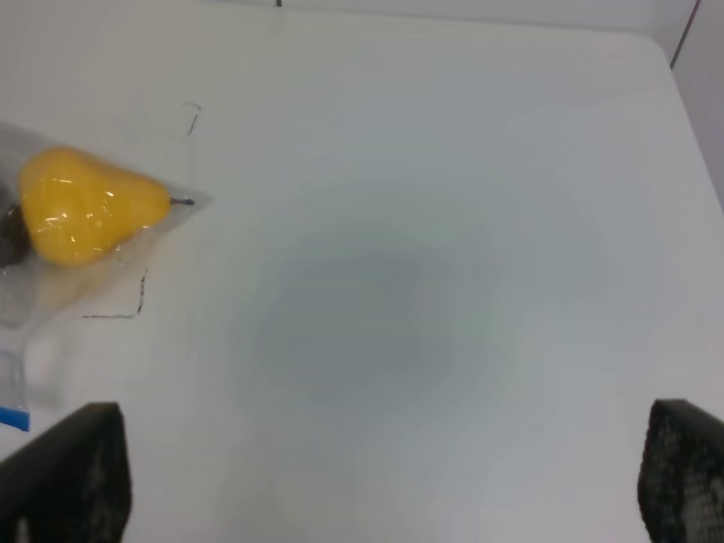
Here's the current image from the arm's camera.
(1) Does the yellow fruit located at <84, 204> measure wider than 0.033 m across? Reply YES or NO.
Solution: YES
